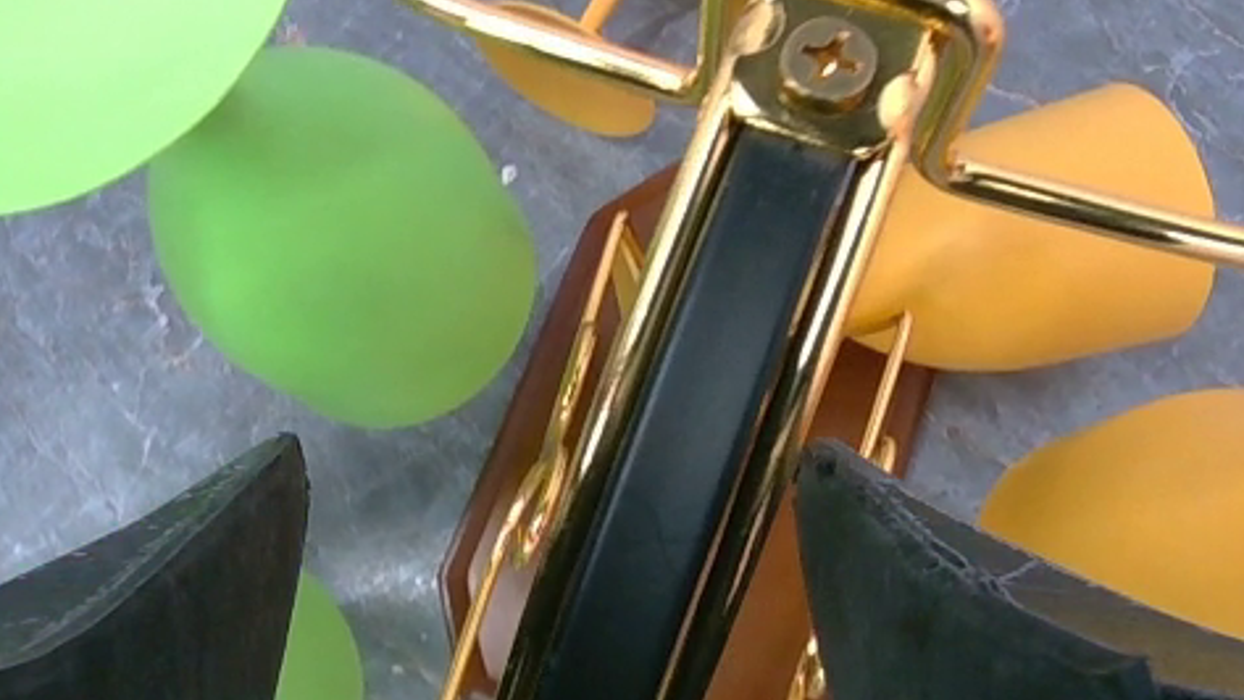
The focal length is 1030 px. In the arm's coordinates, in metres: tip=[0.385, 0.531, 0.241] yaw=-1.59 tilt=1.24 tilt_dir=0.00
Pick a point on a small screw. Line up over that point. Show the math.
Small screw: at (827, 61)
Where the gripper would land: (587, 623)
Gap right in the image ~ 0.029 m
Gap up in the image ~ 0.018 m
Image right, in the arm's axes = (cos(yaw), sin(yaw)) = (cos(-1.59), sin(-1.59)) = (-0.019, -1.000)
Image up, in the arm's axes = (-sin(yaw), cos(yaw)) = (1.000, -0.019)
Move = gap right * image right + gap up * image up = 0.029 * (-0.019, -1.000) + 0.018 * (1.000, -0.019) = (0.017, -0.029) m
Goal = tip + move = (0.385, 0.531) + (0.017, -0.029) = (0.402, 0.502) m
Distance to move = sqrt(0.017**2 + (-0.029)**2) = 0.034 m
Already lined up (within 0.02 m)? 0.034 >= 0.02, so no
